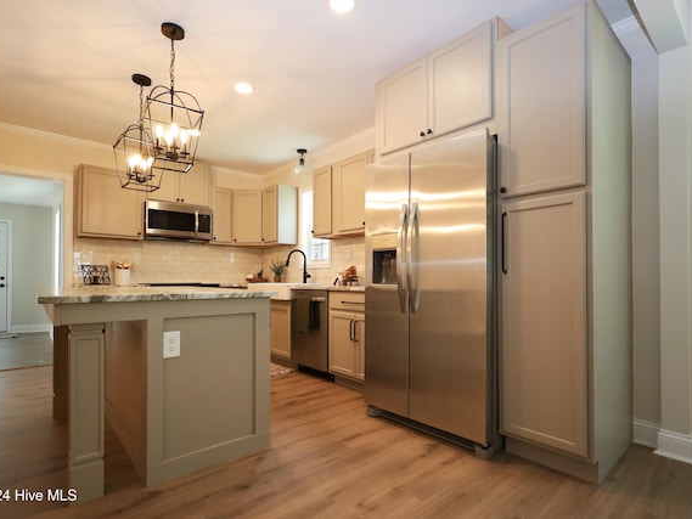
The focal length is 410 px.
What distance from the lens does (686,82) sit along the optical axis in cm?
222

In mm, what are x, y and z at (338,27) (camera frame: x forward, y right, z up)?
(2668, -46, 1520)

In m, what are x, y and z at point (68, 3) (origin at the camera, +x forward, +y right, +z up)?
(2.45, -1.64, 1.52)

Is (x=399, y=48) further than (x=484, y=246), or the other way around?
(x=399, y=48)

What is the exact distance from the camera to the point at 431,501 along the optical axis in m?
1.79

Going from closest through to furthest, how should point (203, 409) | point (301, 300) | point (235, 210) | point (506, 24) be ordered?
point (203, 409) < point (506, 24) < point (301, 300) < point (235, 210)

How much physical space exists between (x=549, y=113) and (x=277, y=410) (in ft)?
8.53

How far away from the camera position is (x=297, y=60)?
3.07 metres

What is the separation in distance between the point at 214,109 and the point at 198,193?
5.60 feet

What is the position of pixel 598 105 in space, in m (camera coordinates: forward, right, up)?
(2.02, 1.27, 0.78)

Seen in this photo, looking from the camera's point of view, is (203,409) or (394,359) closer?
(203,409)

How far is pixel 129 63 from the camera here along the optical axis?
3.13 m

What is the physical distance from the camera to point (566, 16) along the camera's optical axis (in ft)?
6.74

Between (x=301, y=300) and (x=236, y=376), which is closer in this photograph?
(x=236, y=376)

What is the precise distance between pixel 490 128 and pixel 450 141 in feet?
0.78

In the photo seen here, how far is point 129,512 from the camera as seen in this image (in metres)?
1.72

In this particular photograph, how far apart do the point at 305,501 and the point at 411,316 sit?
120 centimetres

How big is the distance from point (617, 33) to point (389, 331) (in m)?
2.42

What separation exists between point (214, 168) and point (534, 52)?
15.4ft

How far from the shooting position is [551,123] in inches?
82.0

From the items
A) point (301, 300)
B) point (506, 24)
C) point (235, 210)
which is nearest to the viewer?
point (506, 24)

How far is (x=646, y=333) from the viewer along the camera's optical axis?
2399 millimetres

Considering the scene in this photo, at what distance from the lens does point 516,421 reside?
2182 mm
